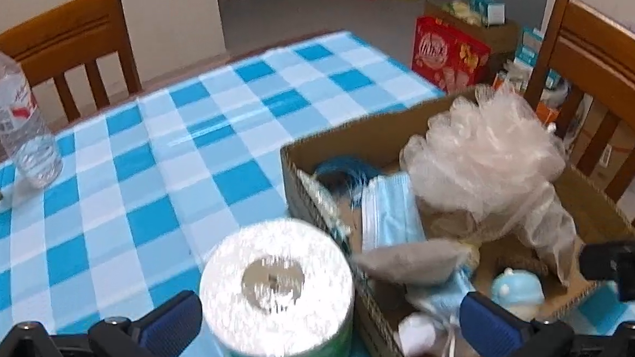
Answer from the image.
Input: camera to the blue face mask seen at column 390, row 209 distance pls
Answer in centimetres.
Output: 35.5 centimetres
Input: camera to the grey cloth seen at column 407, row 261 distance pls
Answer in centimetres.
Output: 27.8 centimetres
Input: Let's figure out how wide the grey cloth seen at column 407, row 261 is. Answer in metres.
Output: 0.032 metres
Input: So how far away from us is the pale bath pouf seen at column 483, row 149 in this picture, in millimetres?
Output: 302 millimetres
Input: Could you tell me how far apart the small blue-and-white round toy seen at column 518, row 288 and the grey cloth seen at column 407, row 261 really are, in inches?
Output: 3.8 inches
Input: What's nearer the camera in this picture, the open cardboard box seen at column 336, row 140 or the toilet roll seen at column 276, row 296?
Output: The toilet roll
